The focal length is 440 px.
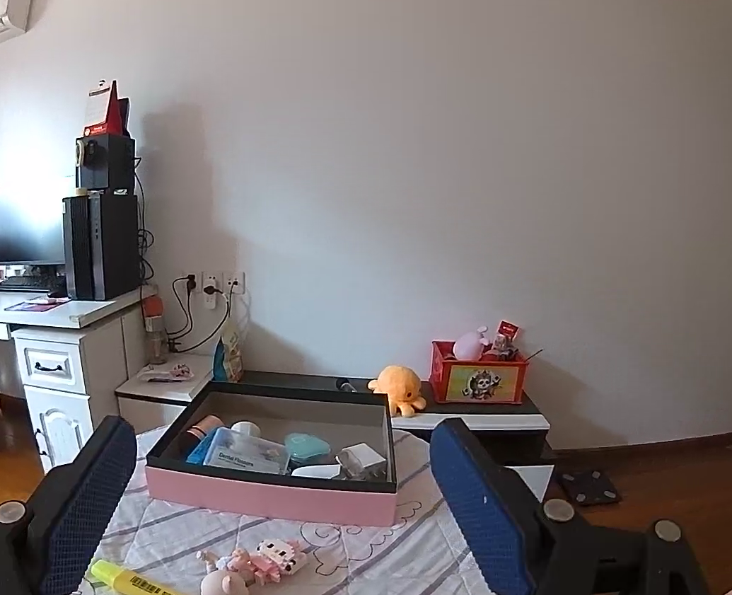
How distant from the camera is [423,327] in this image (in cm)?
165.7

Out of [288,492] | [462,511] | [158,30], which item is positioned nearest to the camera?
[462,511]

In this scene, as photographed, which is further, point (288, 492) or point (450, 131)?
point (450, 131)

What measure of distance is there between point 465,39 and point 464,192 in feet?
2.062

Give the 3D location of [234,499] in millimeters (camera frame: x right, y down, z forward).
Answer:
(-136, 221, 422)

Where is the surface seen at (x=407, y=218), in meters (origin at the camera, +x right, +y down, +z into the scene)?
(0.158, -0.287, 1.591)

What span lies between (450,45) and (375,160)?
1.897ft

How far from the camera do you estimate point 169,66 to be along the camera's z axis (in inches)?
57.58

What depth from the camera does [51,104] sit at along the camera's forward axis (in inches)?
57.30

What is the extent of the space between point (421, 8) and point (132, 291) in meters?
1.593

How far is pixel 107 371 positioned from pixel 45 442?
14.82 inches

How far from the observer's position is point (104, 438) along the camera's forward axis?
8.5 centimetres

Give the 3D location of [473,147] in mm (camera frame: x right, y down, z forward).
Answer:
(424, -560, 1557)

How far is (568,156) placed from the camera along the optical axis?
1.569 metres

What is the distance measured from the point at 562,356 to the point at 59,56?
2.601 meters

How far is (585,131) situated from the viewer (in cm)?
155.2

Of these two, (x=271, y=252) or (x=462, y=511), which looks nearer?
(x=462, y=511)

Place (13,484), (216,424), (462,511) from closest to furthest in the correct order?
(462,511)
(216,424)
(13,484)

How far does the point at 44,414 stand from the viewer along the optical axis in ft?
3.696

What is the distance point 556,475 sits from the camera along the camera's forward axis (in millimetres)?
1675

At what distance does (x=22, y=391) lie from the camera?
172.3cm

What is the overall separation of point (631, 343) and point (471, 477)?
6.564ft

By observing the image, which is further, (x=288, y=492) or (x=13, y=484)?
(x=13, y=484)
